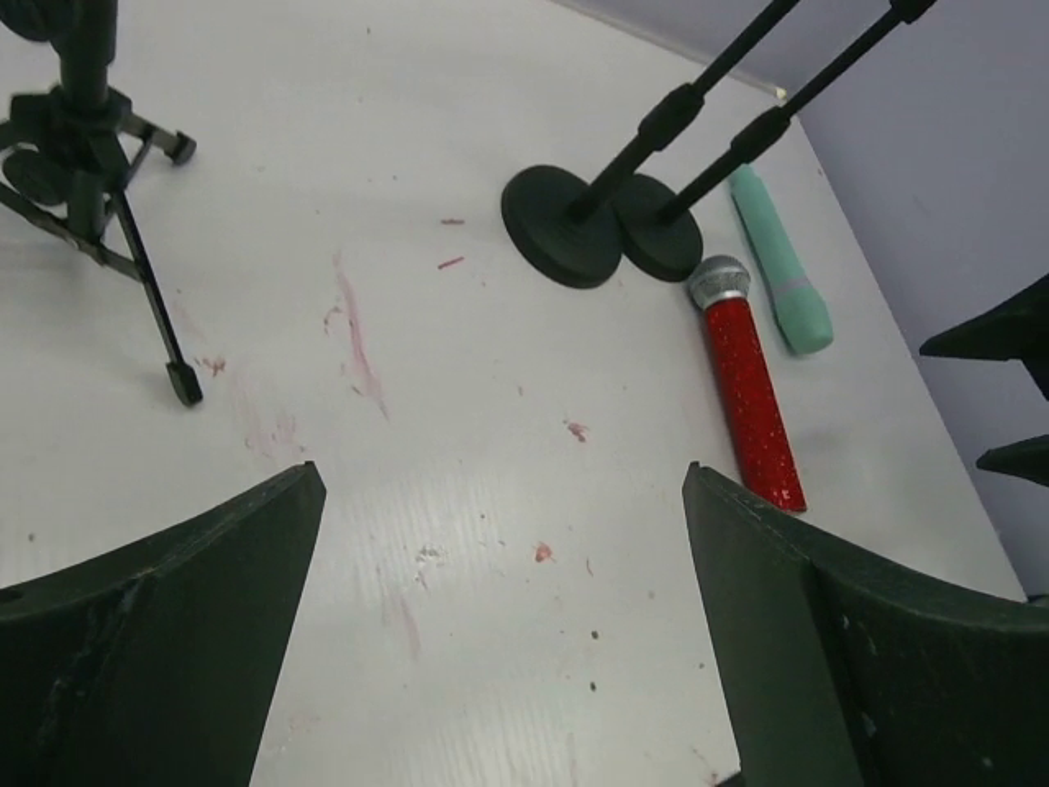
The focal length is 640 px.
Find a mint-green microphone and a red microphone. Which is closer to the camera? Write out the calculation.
Mint-green microphone: at (803, 315), depth: about 61.3 cm
Red microphone: at (718, 286), depth: about 54.3 cm
Comparison: 54.3 < 61.3
Closer to the camera: red microphone
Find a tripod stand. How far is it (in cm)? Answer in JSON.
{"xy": [68, 159], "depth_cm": 24.2}
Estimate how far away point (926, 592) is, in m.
0.076
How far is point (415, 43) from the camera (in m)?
0.515
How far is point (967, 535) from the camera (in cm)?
68.1
